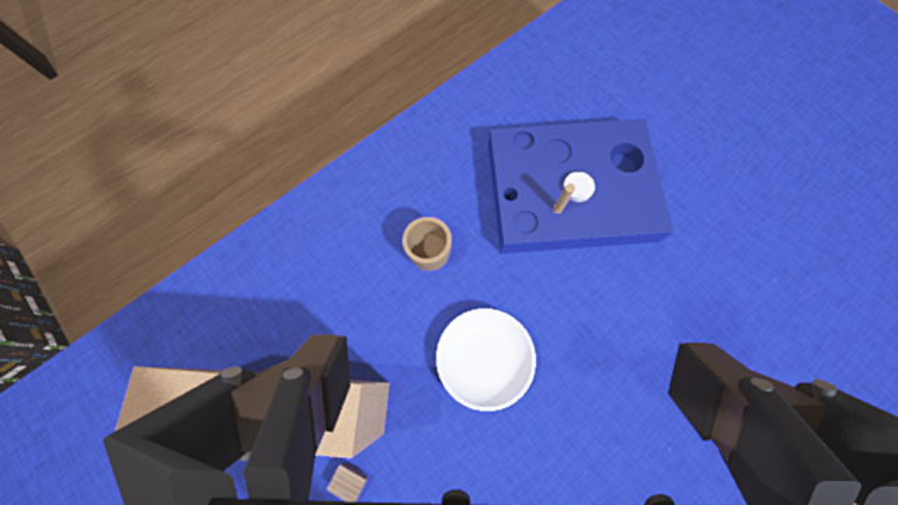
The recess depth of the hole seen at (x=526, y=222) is 5 mm.
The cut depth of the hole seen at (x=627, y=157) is 27 mm.
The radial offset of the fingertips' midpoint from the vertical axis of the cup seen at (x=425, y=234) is 161 mm.
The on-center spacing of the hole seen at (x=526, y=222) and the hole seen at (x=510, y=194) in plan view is 41 mm.
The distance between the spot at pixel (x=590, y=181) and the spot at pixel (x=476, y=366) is 263 mm.
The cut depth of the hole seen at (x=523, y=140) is 7 mm.
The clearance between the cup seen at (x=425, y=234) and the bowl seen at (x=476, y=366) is 66 mm.
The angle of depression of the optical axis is 73 degrees.
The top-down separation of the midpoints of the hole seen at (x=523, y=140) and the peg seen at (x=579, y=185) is 94 mm.
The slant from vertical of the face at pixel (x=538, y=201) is 90 degrees.
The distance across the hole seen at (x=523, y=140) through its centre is 27 mm.
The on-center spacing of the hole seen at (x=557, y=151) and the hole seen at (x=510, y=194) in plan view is 87 mm.
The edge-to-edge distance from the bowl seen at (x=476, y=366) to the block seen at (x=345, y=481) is 125 mm.
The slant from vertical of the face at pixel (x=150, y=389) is 90 degrees.
